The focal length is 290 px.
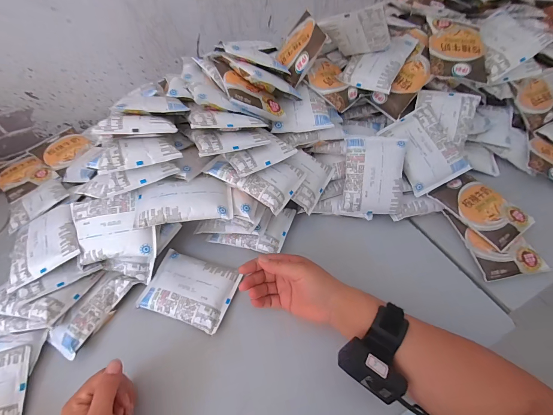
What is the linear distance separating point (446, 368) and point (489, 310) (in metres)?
0.16

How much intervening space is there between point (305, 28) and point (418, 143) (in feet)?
0.86

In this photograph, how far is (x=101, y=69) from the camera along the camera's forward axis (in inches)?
25.71

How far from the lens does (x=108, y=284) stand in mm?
427

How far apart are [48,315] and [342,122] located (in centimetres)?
51.8

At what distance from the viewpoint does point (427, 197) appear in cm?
48.0

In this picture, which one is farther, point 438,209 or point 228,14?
point 228,14

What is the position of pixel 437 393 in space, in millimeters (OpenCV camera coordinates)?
(168, 194, 300)

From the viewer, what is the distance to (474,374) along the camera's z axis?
294 mm

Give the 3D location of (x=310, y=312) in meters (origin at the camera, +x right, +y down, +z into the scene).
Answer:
(0.044, 0.136, 0.372)

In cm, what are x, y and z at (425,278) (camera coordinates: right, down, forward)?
(23.5, 11.3, 45.4)

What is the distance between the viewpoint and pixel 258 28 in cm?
74.8

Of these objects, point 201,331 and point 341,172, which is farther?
point 341,172

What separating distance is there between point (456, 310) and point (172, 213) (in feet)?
1.41

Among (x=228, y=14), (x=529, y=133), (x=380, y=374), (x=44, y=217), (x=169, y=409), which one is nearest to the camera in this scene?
(x=380, y=374)

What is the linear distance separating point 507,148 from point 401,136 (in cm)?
22.8

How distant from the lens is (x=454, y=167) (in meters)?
0.47

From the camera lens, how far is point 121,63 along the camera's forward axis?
663mm

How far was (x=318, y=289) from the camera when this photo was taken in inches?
13.78

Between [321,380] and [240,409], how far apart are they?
0.339ft

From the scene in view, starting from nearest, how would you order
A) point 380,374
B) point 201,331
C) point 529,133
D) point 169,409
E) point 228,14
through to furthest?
point 380,374 → point 169,409 → point 201,331 → point 529,133 → point 228,14

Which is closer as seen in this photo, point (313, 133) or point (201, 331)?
point (201, 331)

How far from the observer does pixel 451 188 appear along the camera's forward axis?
0.48 m
